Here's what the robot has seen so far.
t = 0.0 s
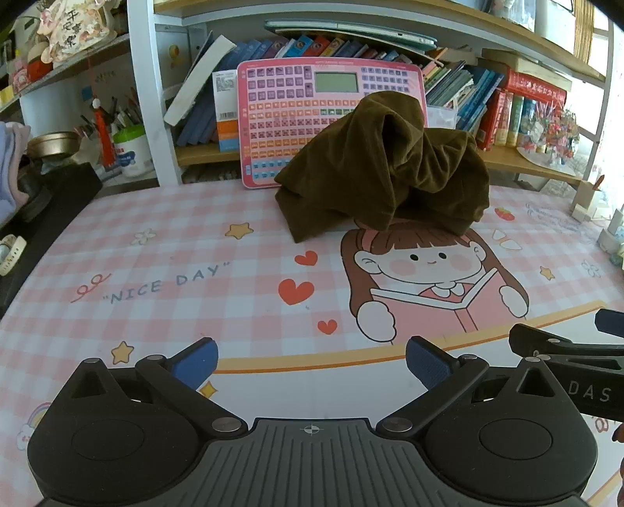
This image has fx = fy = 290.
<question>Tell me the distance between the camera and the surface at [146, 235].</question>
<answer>35.0 centimetres.</answer>
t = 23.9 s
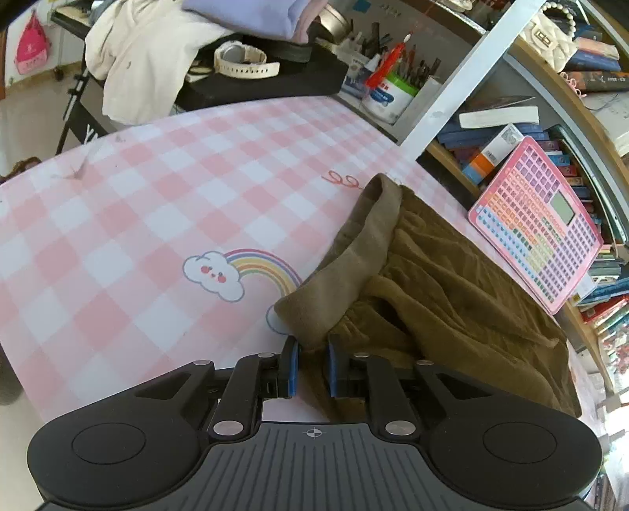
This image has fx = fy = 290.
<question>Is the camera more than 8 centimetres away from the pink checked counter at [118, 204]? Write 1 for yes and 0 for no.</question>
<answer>1</answer>
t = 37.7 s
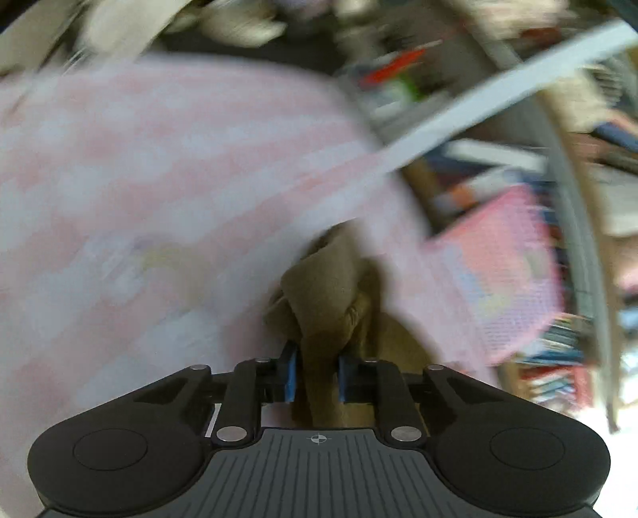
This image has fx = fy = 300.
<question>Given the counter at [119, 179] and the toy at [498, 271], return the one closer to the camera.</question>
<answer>The counter.</answer>
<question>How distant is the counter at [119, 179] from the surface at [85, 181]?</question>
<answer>2.6 centimetres.</answer>
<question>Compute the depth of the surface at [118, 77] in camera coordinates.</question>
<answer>17.8 centimetres.</answer>
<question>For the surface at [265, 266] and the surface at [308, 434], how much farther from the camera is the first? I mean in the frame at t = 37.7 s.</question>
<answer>17.0 centimetres.</answer>
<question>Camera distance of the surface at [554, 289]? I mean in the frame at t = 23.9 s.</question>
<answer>45.3 centimetres.</answer>
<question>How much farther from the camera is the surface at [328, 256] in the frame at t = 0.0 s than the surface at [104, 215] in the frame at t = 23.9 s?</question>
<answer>15.5 centimetres.</answer>
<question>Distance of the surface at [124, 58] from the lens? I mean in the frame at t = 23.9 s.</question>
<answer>26.9 centimetres.</answer>
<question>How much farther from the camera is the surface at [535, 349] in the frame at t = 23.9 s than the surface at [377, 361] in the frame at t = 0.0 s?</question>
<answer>9.9 centimetres.</answer>
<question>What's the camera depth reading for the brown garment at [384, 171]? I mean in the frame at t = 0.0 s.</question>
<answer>23.2 centimetres.</answer>
